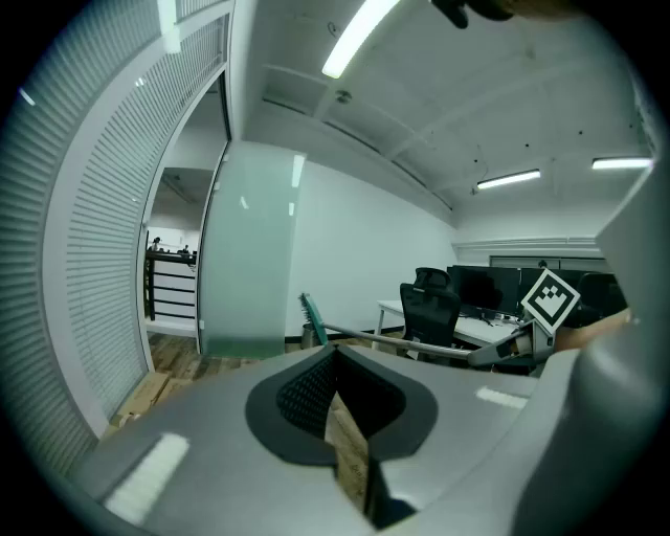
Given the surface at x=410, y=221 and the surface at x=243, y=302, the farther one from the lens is the surface at x=410, y=221.
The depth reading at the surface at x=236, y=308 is 1.37 m.
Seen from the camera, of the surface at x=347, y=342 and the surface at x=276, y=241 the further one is the surface at x=347, y=342.
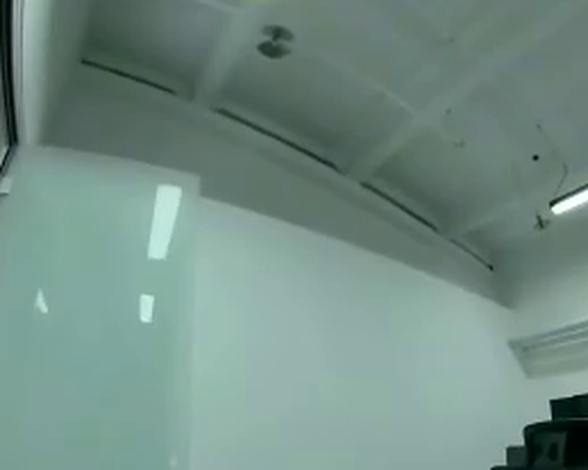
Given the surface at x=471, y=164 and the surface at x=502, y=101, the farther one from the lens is the surface at x=471, y=164.
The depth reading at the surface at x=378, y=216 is 3.31 m.
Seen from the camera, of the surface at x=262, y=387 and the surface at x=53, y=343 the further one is the surface at x=262, y=387.
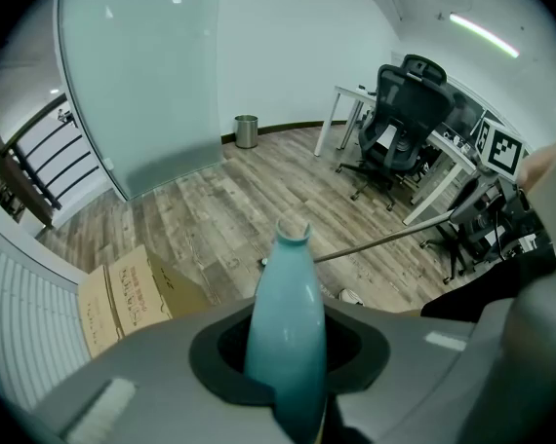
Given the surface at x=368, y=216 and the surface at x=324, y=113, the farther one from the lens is the surface at x=324, y=113.
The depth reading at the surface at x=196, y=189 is 1.02 m.
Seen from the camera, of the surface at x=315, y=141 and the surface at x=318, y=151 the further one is the surface at x=315, y=141.
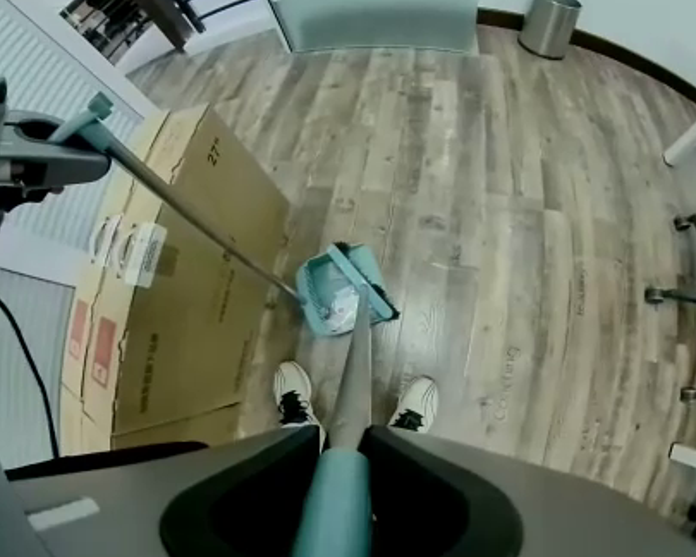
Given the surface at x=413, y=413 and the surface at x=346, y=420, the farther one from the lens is the surface at x=413, y=413.
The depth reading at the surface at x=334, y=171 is 0.88 m.
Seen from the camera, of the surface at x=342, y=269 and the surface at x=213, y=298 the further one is the surface at x=342, y=269.
